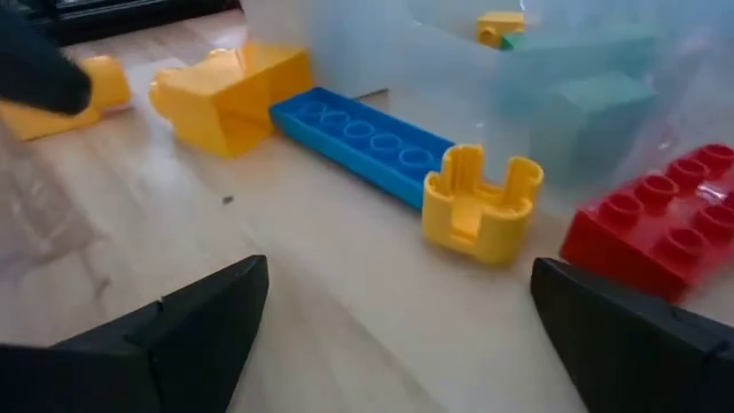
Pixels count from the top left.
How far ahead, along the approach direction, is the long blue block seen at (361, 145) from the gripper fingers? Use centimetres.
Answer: approx. 5.1 centimetres
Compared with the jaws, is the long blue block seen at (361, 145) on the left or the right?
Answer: left
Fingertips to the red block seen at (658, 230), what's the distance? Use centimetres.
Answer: approx. 6.8 centimetres
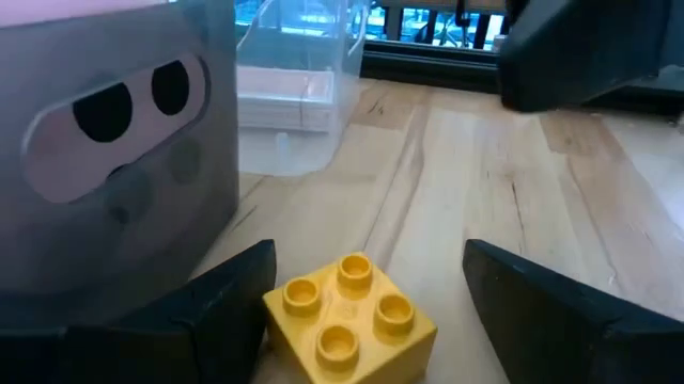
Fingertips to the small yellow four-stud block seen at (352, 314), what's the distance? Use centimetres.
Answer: approx. 3.0 centimetres
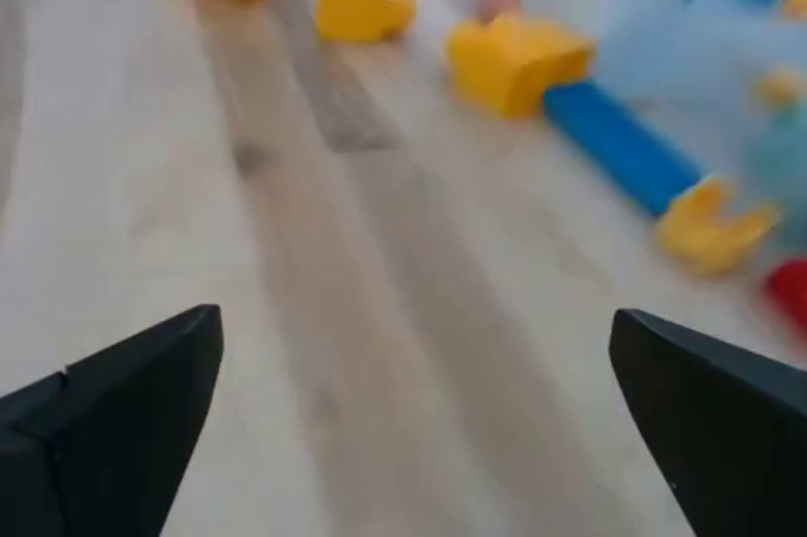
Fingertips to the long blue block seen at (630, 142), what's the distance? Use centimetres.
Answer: approx. 20.6 centimetres
